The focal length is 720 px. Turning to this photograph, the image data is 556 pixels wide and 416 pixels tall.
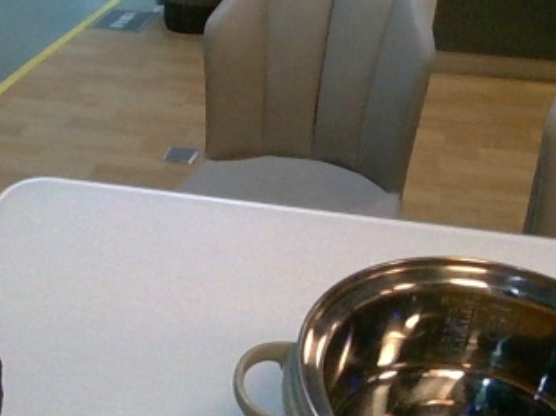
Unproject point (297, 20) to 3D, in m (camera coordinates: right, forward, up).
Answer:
(0.041, 1.551, 0.402)

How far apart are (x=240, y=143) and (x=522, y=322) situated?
1191 mm

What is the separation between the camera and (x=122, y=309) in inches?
27.03

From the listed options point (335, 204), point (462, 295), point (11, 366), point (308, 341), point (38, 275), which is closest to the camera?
point (308, 341)

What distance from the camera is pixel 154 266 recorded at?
2.470 ft

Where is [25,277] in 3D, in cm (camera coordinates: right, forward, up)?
(-26.0, 71.9, -7.2)

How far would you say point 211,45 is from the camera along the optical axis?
1515 millimetres

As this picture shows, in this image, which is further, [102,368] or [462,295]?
[102,368]

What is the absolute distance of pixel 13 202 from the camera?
2.761 feet

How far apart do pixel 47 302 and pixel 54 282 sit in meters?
0.031

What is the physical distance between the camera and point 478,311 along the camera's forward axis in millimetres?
511

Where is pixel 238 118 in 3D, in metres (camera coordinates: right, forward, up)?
(-0.090, 1.612, 0.200)

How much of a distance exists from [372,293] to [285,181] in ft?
3.555

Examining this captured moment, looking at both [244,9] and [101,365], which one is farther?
[244,9]

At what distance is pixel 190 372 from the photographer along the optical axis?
61.8cm

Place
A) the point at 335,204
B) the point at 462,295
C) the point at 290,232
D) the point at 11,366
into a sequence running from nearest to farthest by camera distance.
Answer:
the point at 462,295
the point at 11,366
the point at 290,232
the point at 335,204

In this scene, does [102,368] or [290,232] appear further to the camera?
[290,232]

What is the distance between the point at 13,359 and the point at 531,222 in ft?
2.979

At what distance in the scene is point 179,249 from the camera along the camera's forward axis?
2.580ft

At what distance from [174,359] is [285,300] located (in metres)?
0.141

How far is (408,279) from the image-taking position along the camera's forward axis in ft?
1.656

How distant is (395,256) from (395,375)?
0.303m

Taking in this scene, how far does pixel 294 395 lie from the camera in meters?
0.413
